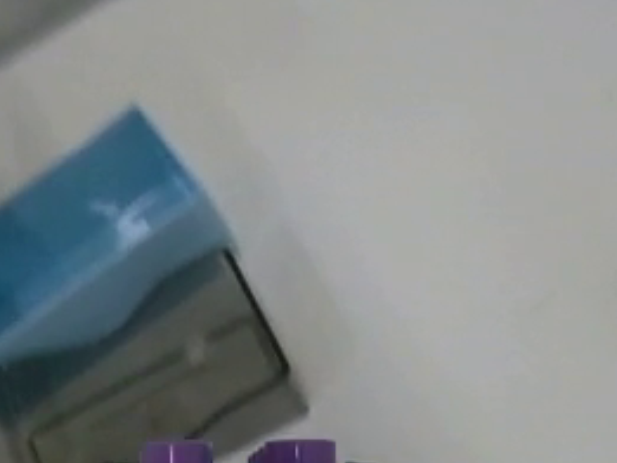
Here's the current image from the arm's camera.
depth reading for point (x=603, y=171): 20 inches
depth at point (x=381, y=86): 22 inches
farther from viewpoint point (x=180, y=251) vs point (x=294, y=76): point (x=294, y=76)
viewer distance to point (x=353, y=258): 20 inches
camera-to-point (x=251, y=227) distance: 21 inches
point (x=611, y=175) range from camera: 20 inches
